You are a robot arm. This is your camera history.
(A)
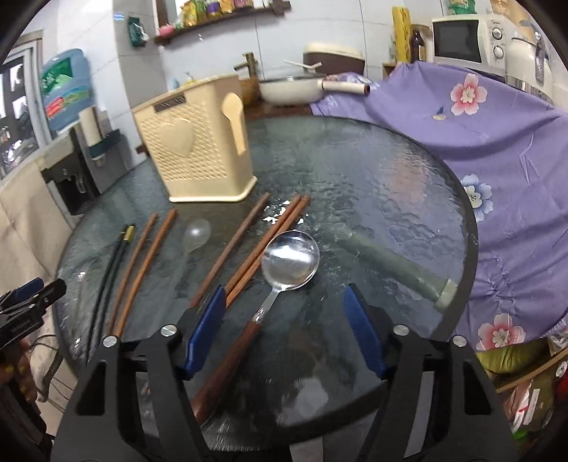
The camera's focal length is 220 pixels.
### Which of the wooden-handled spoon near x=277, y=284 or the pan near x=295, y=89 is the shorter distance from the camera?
Of the two, the wooden-handled spoon near x=277, y=284 and the pan near x=295, y=89, the one nearest the camera is the wooden-handled spoon.

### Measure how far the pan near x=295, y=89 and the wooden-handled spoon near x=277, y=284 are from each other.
The distance of the pan near x=295, y=89 from the wooden-handled spoon near x=277, y=284 is about 0.77 m.

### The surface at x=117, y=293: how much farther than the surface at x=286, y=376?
From the camera, the surface at x=117, y=293 is more distant than the surface at x=286, y=376 by 0.06 m.

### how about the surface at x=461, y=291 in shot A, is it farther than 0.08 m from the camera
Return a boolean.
true

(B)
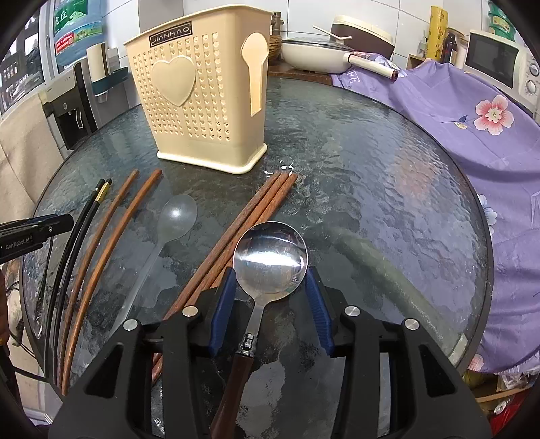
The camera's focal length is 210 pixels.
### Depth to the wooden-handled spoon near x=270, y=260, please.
The scene depth at the wooden-handled spoon near x=270, y=260 is 0.13 m.

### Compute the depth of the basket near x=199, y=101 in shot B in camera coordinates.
The basket near x=199, y=101 in shot B sits 0.16 m from the camera.

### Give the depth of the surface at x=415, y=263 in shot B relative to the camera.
The photo places the surface at x=415, y=263 in shot B at a depth of 0.14 m.

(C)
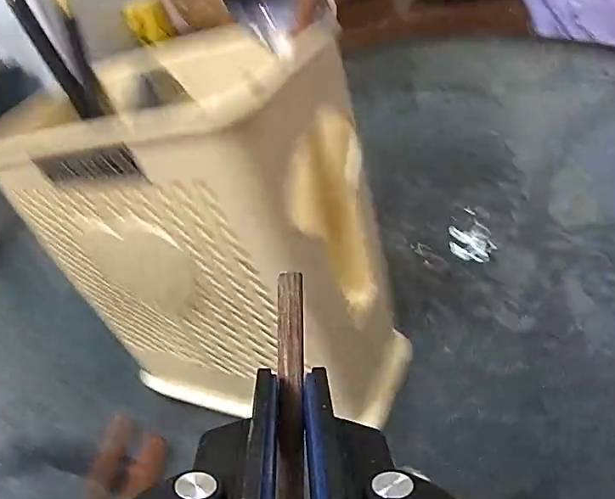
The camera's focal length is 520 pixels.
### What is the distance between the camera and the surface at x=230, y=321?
The distance between the lens and the surface at x=230, y=321 is 0.19 m.

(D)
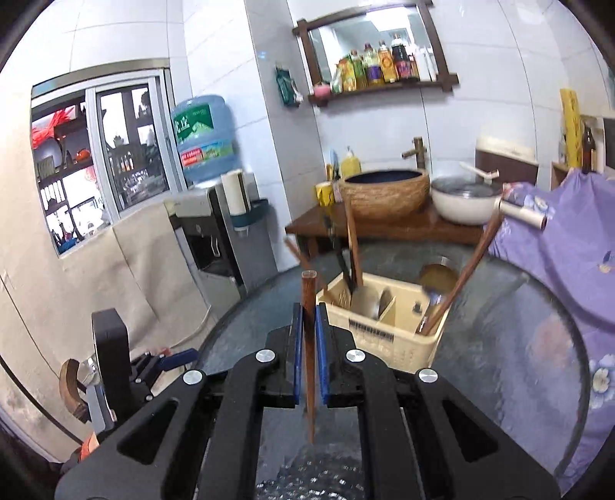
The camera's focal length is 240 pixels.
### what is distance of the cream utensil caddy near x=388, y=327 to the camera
The distance from the camera to the cream utensil caddy near x=388, y=327 comes out to 0.20 m.

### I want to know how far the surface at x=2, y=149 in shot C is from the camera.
The camera sees the surface at x=2, y=149 in shot C at a depth of 0.17 m.

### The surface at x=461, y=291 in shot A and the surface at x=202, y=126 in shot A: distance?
The Euclidean distance from the surface at x=461, y=291 in shot A to the surface at x=202, y=126 in shot A measures 0.31 m.

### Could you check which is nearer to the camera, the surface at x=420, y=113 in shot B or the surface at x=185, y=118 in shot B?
Measured from the camera, the closer of the surface at x=420, y=113 in shot B and the surface at x=185, y=118 in shot B is the surface at x=185, y=118 in shot B.

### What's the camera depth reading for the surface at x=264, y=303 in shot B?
From the lens, the surface at x=264, y=303 in shot B is about 0.12 m away.

